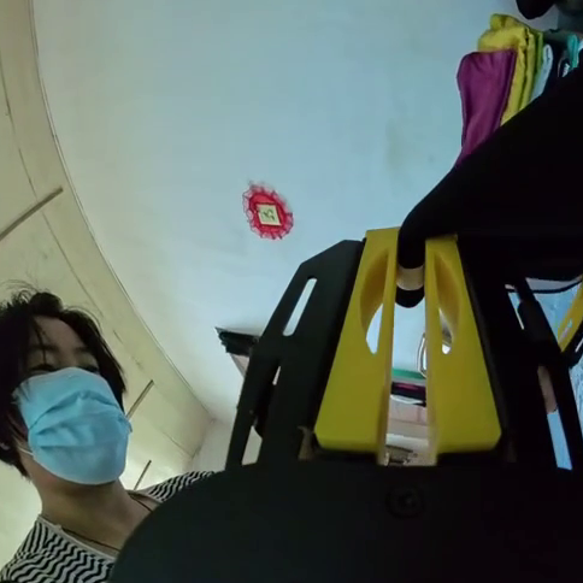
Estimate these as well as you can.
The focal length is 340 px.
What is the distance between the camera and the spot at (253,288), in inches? 85 in
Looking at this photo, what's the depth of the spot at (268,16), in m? 1.00 m
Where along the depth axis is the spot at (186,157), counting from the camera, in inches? 65 in
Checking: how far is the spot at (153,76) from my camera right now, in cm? 140 cm
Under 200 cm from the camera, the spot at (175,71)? yes
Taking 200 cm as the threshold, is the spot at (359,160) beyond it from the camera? no
